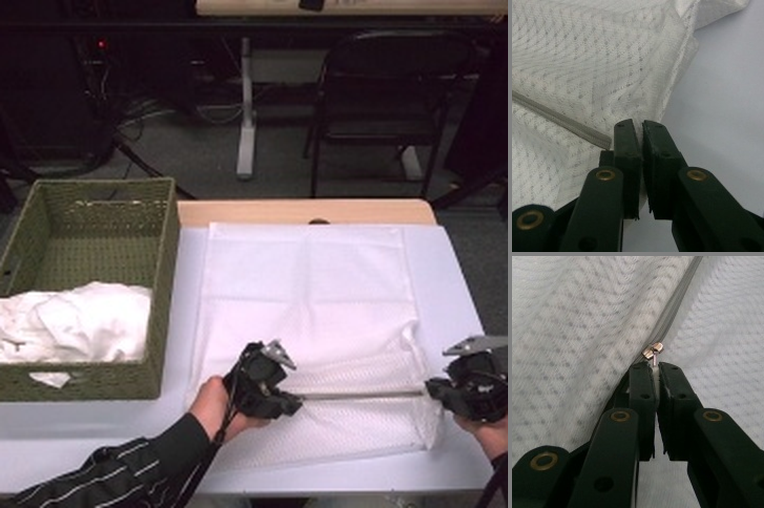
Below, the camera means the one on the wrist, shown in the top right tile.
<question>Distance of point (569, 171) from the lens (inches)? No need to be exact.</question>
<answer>It's 5 in away.</answer>
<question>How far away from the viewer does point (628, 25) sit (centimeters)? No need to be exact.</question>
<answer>Approximately 16 cm.</answer>
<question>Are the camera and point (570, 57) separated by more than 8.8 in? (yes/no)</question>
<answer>no</answer>
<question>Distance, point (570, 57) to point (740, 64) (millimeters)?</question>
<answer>Straight line: 129 mm.</answer>
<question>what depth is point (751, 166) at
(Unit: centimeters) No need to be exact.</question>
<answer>The depth is 16 cm.</answer>
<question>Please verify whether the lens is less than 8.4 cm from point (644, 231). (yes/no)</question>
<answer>no</answer>
